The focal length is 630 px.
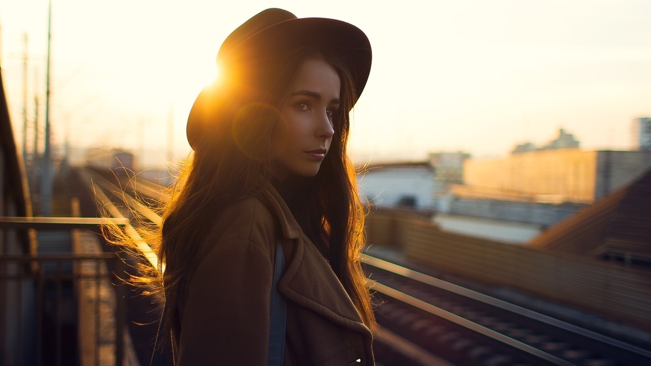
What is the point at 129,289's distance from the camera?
11898mm

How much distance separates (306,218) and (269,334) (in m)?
0.65

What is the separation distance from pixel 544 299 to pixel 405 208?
839 inches

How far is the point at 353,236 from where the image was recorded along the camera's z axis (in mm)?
2036

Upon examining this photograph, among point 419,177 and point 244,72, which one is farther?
point 419,177

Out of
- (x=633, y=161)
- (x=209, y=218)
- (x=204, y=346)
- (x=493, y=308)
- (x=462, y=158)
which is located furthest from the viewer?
(x=462, y=158)

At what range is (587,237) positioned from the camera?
51.6 feet

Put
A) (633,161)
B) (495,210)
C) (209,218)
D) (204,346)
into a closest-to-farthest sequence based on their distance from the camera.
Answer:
(204,346) → (209,218) → (633,161) → (495,210)

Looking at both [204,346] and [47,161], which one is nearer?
[204,346]

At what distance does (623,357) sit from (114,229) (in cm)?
723

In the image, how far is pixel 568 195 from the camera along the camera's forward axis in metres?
24.9

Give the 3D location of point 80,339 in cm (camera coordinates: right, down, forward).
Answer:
(-304, 194, 782)

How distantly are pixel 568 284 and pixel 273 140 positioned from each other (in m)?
11.6

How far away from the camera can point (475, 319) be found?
9.86 meters

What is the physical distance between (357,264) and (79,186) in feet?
147

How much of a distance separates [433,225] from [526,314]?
793 centimetres

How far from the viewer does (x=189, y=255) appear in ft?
5.06

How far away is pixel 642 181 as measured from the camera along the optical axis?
15129 mm

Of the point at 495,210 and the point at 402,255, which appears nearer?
the point at 402,255

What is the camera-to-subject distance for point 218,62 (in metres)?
1.77

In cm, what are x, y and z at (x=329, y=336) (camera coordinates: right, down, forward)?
(1, 35, 144)

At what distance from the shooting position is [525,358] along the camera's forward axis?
25.2ft

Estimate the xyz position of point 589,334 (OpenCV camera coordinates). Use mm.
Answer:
(3688, 2108, 8780)
